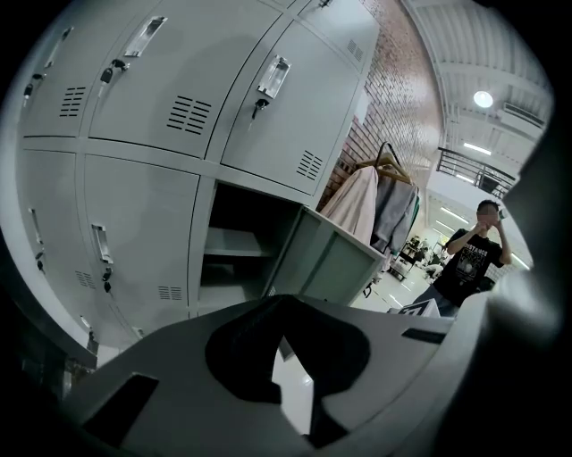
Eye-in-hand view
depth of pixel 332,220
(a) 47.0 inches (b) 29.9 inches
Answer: b
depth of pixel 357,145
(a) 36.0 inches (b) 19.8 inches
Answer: a
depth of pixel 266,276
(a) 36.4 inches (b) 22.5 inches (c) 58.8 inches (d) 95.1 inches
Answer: b
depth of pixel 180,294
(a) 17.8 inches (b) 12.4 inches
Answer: b
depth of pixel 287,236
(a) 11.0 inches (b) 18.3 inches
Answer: b
